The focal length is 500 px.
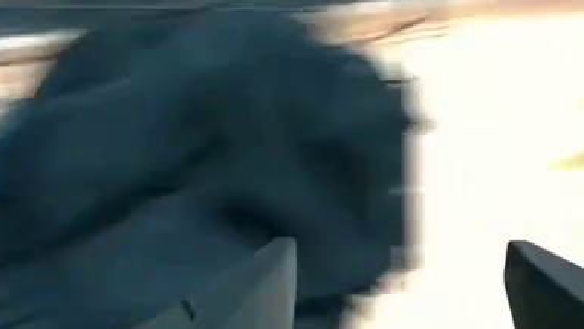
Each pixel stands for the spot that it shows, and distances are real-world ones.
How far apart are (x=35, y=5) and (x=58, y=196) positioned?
0.363 feet

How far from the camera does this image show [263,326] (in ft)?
0.264

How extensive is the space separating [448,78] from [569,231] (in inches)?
6.06

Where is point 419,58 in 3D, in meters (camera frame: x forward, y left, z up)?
(0.336, -0.089, 0.073)

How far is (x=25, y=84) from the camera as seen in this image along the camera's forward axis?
12.55 inches

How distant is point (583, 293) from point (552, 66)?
323mm

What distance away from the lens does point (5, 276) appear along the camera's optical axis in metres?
0.310

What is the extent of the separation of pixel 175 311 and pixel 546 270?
61 mm

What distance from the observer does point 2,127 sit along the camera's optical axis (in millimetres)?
309

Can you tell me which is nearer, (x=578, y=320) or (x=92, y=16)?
(x=578, y=320)

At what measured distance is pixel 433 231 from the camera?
348mm

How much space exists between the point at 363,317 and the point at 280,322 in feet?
0.912

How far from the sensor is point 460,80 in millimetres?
340

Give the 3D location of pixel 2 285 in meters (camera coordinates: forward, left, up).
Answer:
(0.309, 0.168, -0.071)

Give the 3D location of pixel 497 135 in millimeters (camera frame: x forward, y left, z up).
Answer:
(346, -150, 21)

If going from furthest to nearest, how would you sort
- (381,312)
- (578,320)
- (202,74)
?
(381,312) → (202,74) → (578,320)

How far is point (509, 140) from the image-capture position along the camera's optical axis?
34.7cm

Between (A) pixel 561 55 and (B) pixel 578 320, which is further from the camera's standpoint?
(A) pixel 561 55

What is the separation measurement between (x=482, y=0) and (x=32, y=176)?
0.305 m

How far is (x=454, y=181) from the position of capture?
346 mm

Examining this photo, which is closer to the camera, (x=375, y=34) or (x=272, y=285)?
(x=272, y=285)

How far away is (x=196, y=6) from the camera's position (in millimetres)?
314

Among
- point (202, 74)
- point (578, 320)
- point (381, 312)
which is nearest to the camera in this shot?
point (578, 320)
